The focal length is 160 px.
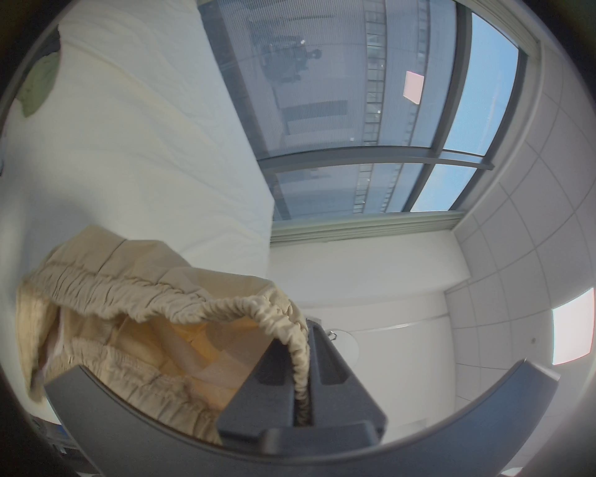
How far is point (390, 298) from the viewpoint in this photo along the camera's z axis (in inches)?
75.39

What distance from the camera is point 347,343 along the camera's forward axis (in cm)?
205.8

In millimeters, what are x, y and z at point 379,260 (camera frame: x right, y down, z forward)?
(1082, 286, 1963)

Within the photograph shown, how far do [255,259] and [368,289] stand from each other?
5.007 ft

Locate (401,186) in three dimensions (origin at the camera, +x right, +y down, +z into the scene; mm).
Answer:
(1124, -569, 1511)

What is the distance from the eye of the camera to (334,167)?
132.6cm

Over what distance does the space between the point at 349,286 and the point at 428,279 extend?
44.39 inches

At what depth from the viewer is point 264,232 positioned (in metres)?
1.256

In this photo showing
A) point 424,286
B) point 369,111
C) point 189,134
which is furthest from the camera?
point 424,286

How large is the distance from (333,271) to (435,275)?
147.1 centimetres

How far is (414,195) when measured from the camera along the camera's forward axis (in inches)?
62.64

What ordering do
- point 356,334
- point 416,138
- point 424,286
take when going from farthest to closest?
1. point 356,334
2. point 424,286
3. point 416,138

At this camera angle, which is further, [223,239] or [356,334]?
[356,334]

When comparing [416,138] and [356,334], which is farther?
[356,334]

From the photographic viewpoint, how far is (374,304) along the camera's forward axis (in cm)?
217.5

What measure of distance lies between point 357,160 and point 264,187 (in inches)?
31.94

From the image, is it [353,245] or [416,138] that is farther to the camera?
[353,245]

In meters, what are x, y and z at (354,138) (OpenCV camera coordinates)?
(0.473, -0.838, 1.166)

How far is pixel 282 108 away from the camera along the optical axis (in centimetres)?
96.7

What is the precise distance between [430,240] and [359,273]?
47.60 inches

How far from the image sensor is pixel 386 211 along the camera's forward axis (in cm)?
187.6

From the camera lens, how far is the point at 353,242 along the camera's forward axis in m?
2.086

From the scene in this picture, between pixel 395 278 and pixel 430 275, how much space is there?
1.810ft
